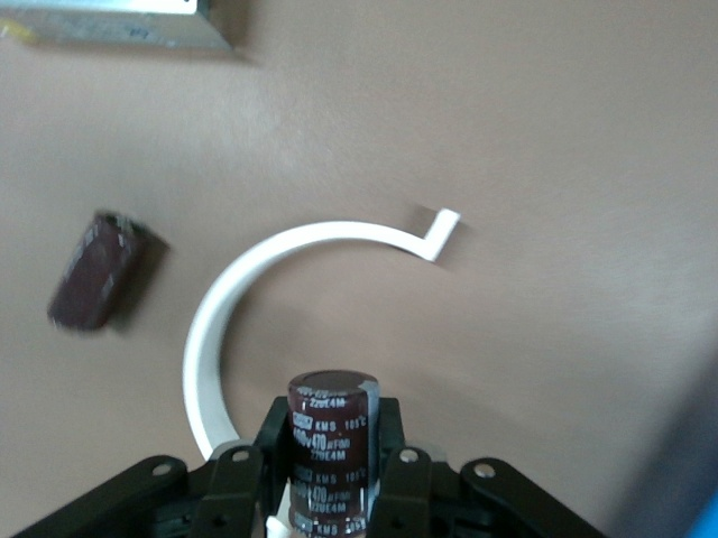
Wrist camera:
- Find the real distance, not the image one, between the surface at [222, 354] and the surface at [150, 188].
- Looks like 100 millimeters.
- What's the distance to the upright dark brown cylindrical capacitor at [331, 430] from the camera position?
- 128 millimeters from the camera.
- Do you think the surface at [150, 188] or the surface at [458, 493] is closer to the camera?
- The surface at [458, 493] is nearer.
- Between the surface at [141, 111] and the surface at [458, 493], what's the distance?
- My estimate is 241 millimeters.
